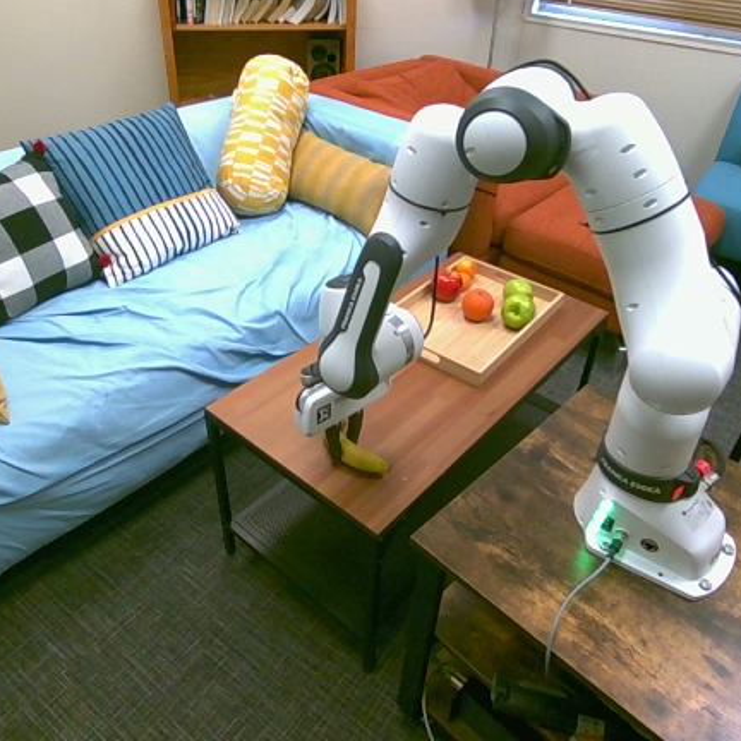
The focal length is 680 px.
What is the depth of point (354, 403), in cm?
117.1
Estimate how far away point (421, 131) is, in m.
0.85
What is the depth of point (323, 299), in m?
1.06
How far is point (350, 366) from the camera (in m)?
0.96
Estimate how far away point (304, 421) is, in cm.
110.6
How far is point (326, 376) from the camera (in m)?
1.11
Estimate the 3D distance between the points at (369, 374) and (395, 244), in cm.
19.0
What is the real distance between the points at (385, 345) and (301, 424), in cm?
24.5
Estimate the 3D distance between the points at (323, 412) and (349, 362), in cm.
18.9
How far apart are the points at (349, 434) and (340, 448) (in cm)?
3.4
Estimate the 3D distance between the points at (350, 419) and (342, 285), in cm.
27.1
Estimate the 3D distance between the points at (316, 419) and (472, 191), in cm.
45.3
